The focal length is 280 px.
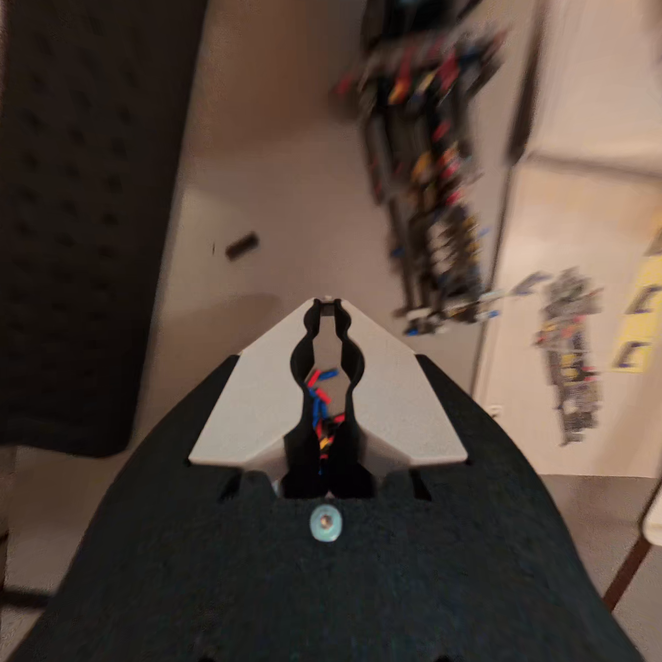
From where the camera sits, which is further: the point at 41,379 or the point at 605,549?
the point at 605,549

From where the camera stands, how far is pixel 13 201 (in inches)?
6.72

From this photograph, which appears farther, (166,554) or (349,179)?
(349,179)

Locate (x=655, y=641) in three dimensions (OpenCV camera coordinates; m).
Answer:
(0.372, 0.356, 0.318)

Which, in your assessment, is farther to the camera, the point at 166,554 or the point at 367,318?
the point at 367,318

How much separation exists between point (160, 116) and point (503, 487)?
0.808 feet

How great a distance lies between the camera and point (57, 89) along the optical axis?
16.2 cm

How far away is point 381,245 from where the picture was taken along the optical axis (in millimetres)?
212

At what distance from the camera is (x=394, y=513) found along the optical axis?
5.1cm

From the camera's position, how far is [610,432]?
0.254 meters

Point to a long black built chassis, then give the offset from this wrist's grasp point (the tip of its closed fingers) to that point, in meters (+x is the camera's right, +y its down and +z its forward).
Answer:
(429, 186), offset (0.070, -0.085, 0.041)

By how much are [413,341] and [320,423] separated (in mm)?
103

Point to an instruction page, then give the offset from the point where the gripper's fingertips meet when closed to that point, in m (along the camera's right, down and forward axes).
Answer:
(573, 358), offset (0.207, 0.039, 0.085)

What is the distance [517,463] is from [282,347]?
0.242ft

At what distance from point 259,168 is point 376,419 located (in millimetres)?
195

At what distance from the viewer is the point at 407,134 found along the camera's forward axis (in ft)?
0.632

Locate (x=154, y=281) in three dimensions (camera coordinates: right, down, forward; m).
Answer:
(-0.128, -0.036, 0.201)

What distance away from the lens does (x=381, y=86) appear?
0.175 m

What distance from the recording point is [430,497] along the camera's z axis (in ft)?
0.188
